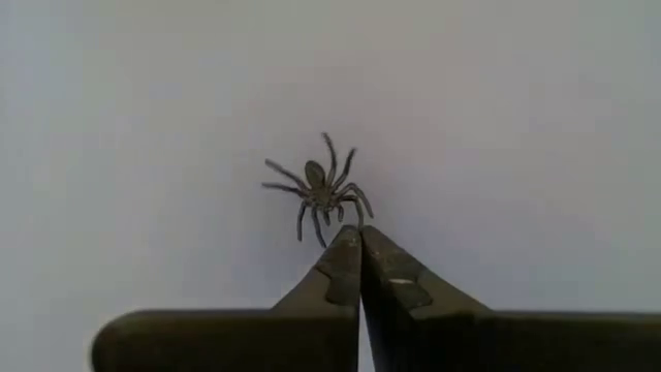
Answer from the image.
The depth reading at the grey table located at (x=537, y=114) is eleven centimetres.
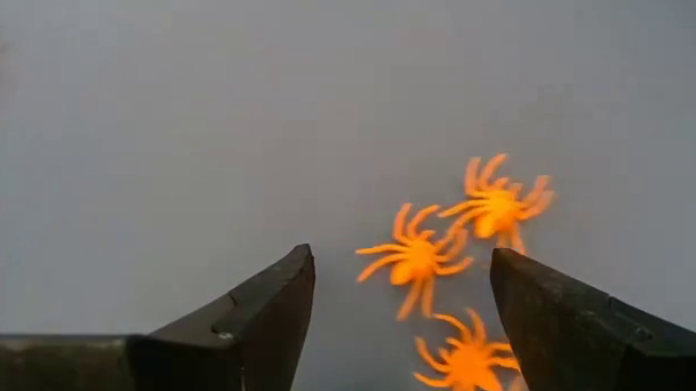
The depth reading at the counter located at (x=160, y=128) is fourteen centimetres.
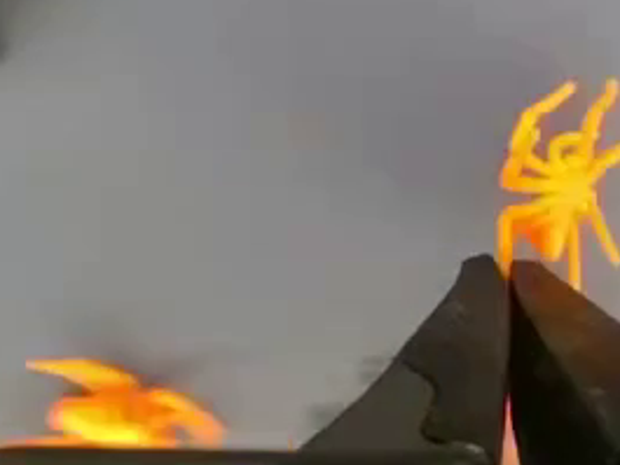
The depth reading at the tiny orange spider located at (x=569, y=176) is twelve centimetres.
